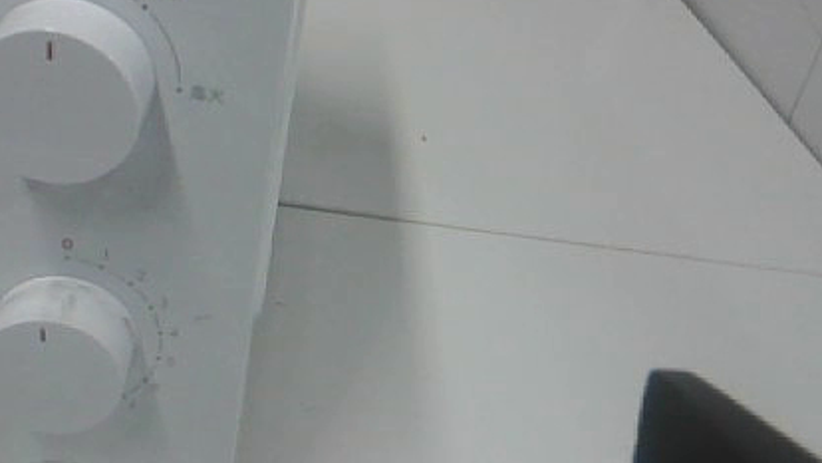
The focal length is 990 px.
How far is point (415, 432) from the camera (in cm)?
38.9
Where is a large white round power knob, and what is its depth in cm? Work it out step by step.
Pixel: (58, 84)
Edges: (16, 172), (99, 7)
Apparent size = √((99 − 16)² + (172 − 7)²) = 185 px
Actual size ≈ 3.9 cm
Depth = focal length × actual size ÷ apparent size = 990 × 3.9 ÷ 185 = 20.9 cm
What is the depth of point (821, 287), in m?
0.527
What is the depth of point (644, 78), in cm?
75.3
